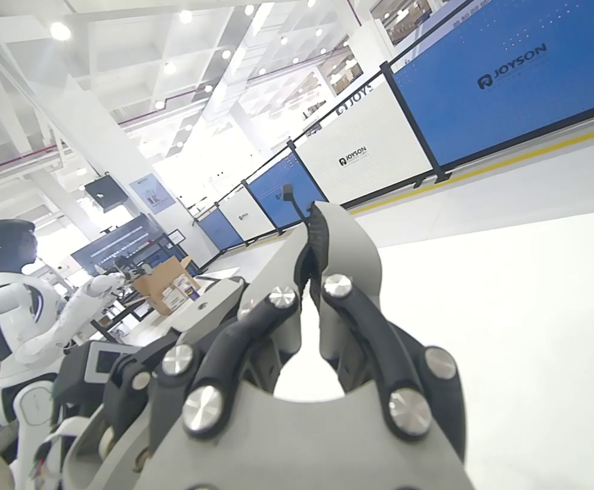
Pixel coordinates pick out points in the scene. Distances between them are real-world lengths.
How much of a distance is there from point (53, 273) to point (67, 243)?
70.3cm

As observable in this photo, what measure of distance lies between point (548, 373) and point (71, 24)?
5.341 metres

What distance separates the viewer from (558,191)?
4.321 ft

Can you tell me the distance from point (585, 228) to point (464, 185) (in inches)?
74.40

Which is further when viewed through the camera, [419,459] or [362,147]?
[362,147]

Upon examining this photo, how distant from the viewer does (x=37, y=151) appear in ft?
15.272

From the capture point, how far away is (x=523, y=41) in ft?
4.715

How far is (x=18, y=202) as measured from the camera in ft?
16.392

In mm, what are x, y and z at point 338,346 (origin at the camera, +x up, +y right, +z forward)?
(-33, 15, 91)

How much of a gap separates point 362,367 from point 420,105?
7.957 feet

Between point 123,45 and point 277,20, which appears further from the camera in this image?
point 277,20

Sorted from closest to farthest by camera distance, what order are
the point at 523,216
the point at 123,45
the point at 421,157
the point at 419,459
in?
the point at 419,459 < the point at 523,216 < the point at 421,157 < the point at 123,45

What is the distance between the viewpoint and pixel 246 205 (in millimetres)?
4109

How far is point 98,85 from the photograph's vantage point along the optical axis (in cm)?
438.8

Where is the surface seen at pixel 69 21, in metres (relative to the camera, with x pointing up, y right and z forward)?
(2.785, -2.801, 3.328)

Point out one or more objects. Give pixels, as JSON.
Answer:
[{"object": "zip tie", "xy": [288, 191]}]

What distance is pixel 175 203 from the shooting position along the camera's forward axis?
444.7cm

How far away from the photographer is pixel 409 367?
67 mm
